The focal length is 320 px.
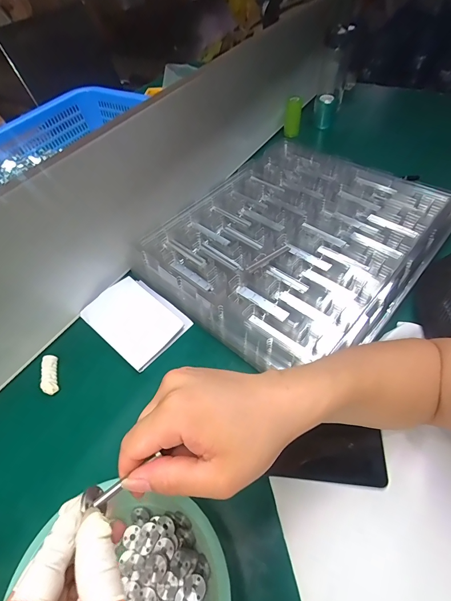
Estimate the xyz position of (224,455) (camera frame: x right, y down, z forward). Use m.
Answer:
(-0.001, 0.095, 0.195)

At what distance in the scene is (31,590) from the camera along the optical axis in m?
0.160

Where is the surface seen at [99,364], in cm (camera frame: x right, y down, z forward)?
(-18.4, 9.3, 46.6)

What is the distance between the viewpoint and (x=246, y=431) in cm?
20.2

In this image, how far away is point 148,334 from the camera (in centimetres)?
48.3

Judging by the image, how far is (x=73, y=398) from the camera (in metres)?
0.437

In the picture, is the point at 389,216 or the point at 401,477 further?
the point at 389,216

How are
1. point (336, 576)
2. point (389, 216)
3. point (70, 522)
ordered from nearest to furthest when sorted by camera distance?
point (70, 522), point (336, 576), point (389, 216)

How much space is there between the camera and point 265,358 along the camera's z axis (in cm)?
40.7

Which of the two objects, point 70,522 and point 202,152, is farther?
point 202,152

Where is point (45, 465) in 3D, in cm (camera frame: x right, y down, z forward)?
(-21.6, 19.9, 38.4)

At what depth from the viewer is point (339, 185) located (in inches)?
23.86

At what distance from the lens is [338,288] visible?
45.9 centimetres

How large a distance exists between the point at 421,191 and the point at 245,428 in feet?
1.826

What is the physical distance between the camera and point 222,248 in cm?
53.2

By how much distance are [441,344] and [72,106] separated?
3.053ft

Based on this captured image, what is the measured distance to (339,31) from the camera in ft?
2.517

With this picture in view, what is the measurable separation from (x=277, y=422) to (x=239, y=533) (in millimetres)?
203

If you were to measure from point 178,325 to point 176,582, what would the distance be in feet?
0.960

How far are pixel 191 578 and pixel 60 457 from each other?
0.203 metres

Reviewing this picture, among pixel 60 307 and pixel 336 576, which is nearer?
pixel 336 576

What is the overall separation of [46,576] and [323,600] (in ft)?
0.844

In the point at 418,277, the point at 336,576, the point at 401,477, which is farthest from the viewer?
the point at 418,277
